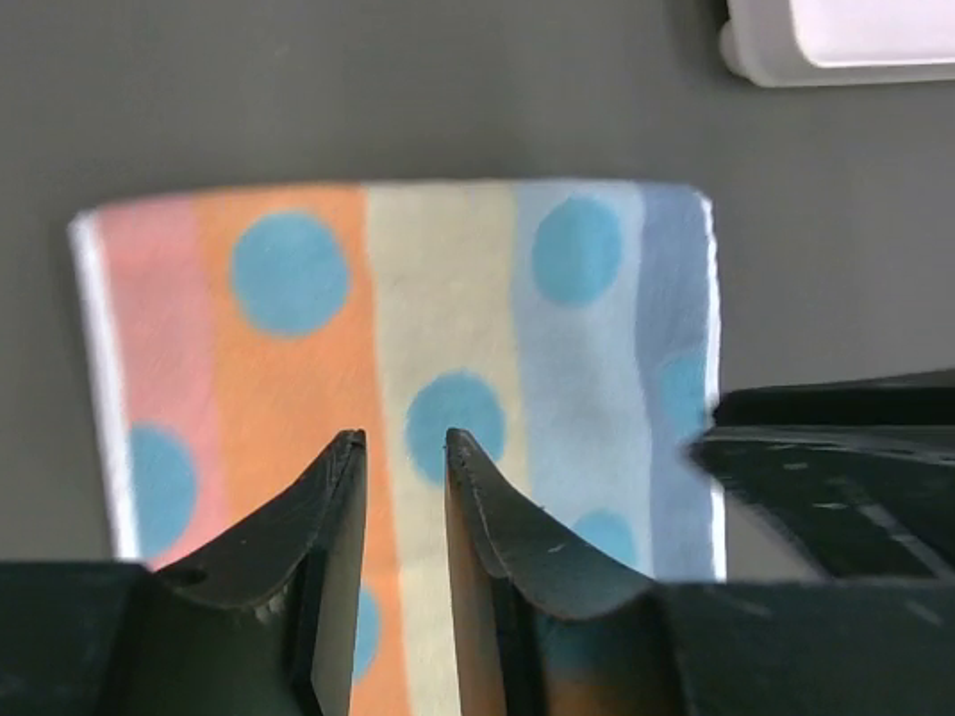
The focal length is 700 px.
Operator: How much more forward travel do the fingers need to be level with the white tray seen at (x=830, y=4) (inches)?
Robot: About 10.3 in
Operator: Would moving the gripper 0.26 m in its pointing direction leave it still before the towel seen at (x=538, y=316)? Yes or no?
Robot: No
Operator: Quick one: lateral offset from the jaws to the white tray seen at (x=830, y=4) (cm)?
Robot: Right: 20.3 cm
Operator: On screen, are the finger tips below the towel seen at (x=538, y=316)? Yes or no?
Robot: Yes
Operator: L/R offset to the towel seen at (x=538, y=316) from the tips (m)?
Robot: Right: 0.057 m
